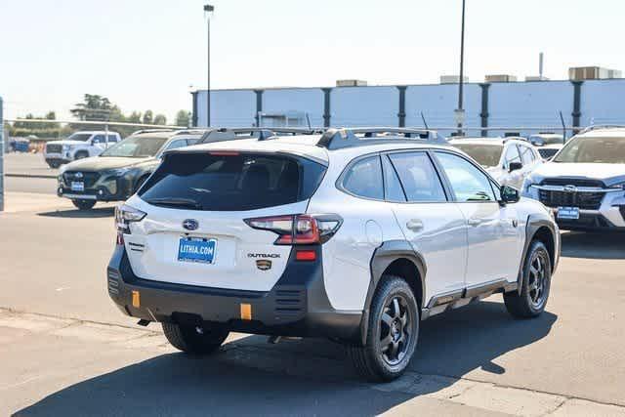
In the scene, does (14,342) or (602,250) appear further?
(602,250)

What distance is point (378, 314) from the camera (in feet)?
20.0

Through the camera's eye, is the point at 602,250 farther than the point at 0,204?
No

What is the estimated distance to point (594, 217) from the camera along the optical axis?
13.2 meters

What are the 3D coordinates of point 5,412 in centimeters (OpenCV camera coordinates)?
(-186, 124, 568)

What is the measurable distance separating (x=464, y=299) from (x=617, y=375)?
4.27 ft

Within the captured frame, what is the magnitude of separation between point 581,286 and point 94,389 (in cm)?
599

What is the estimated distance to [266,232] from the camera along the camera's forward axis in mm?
5766

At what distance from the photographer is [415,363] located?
686cm

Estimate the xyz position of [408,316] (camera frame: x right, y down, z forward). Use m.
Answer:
(0.67, 0.76, 6.55)

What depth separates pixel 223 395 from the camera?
238 inches

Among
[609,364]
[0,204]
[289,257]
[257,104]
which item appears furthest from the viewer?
[257,104]

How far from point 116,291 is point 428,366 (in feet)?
7.49

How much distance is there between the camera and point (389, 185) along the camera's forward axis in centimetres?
664

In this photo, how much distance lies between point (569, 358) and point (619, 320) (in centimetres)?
159

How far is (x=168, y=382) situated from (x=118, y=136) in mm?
29713

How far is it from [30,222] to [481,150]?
8442mm

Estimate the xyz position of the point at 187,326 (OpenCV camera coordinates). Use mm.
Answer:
(-881, 836, 6637)

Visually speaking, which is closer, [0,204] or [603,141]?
[603,141]

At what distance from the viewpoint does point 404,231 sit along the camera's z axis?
6.45 meters

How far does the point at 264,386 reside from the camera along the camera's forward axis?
626 centimetres

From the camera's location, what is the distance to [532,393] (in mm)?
6125

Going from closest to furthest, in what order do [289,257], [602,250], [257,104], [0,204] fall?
[289,257] → [602,250] → [0,204] → [257,104]
